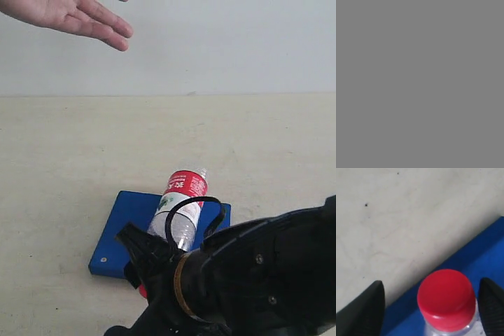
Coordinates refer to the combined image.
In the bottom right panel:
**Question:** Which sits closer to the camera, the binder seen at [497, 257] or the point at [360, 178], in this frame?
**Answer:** the point at [360, 178]

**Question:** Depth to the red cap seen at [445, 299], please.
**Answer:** ~10.4 centimeters

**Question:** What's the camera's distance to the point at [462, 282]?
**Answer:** ~10.8 centimeters

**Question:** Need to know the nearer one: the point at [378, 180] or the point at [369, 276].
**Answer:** the point at [378, 180]

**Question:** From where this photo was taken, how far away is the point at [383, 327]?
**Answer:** ~11.0 centimeters

